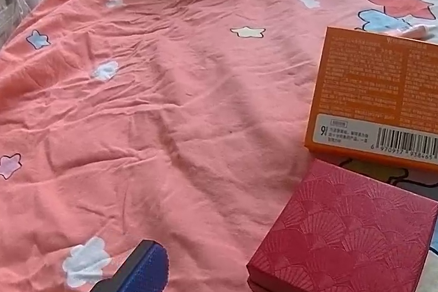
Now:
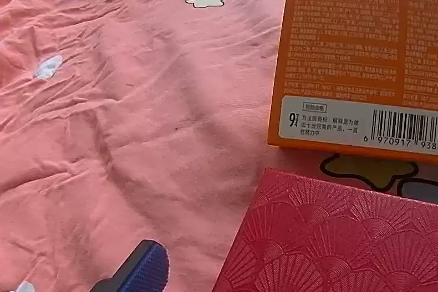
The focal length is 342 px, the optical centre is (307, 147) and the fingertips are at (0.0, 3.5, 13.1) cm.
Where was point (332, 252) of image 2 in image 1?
[352, 213]
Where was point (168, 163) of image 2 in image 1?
[225, 156]
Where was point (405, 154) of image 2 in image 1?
[398, 160]
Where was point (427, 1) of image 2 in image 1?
[422, 54]
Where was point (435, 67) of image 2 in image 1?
[424, 101]
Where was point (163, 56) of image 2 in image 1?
[216, 74]
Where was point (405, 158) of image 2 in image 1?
[399, 163]
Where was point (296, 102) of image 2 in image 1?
[326, 118]
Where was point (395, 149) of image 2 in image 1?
[392, 155]
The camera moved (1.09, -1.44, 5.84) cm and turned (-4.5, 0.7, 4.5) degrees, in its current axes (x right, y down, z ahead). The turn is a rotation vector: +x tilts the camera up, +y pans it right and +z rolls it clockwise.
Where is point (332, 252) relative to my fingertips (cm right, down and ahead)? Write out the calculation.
Match in image 1: (352, 213)
Lens distortion: small
Corrected for the turn = (352, 213) rotated by (4.5, -0.7, -4.5) degrees = (351, 182)
Shift in y = 182 − 252 = -70 px
Pixels from centre = 182 − 147 = 35 px
Depth = (focal length × move down − pixels from centre × move ahead) / shift = (342 × (-1.44) − 35 × 5.84) / (-70) = (-492.48 − 204.4) / (-70) = -696.88 / (-70) = 10.0 cm
Right of the camera ≈ 0.7 cm
Down from the camera ≈ 3.2 cm
From the fingertips = (right, down, depth) − fingertips = (0.7, 3.2, 10.0) − (0.0, 3.5, 13.1) = (0.7, -0.3, -3.1) cm
Would the fingertips close on that exact spot? maybe
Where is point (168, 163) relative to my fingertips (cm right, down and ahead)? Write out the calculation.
Match in image 1: (225, 156)
Lens distortion: too large to triangulate
Depth by eye ≈ 15.2 cm
Right of the camera ≈ -6.6 cm
Down from the camera ≈ 0.8 cm
From the fingertips = (right, down, depth) − fingertips = (-6.6, 0.8, 15.2) − (0.0, 3.5, 13.1) = (-6.6, -2.7, 2.1) cm
Would the fingertips close on that exact spot? no
